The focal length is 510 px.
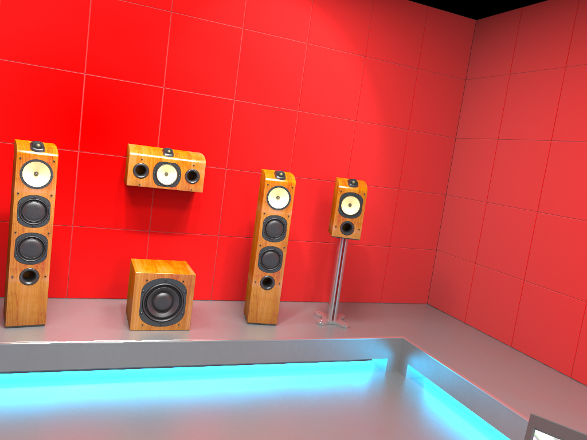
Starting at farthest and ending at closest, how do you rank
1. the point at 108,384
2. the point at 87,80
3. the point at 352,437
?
the point at 87,80 > the point at 108,384 > the point at 352,437

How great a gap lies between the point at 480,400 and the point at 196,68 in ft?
9.11

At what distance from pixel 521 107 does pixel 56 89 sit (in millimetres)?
3251

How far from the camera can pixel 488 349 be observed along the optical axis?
3577 millimetres

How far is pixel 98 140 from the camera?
3367 millimetres

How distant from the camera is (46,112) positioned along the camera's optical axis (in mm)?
3226

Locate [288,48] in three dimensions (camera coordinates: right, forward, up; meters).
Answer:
(-0.04, 3.74, 1.26)

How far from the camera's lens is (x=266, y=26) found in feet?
12.0

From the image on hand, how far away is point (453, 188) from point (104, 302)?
2.96 meters

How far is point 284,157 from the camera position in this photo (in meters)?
3.87

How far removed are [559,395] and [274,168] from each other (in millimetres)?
2377

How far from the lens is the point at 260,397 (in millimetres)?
2962

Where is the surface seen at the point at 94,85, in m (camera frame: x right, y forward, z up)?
(-1.29, 3.30, 0.87)

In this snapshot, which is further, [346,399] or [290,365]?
[290,365]

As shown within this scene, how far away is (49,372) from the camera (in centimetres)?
292

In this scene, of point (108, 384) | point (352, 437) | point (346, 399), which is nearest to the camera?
point (352, 437)

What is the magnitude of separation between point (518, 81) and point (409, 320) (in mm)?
2007

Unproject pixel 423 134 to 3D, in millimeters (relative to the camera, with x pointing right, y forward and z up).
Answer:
(1098, 4299, 725)

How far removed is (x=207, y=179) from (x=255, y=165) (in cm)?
37

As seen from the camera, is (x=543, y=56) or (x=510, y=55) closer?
(x=543, y=56)

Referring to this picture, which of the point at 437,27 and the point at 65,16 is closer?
the point at 65,16

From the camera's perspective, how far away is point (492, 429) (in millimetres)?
2953

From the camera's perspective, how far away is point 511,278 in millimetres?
3750
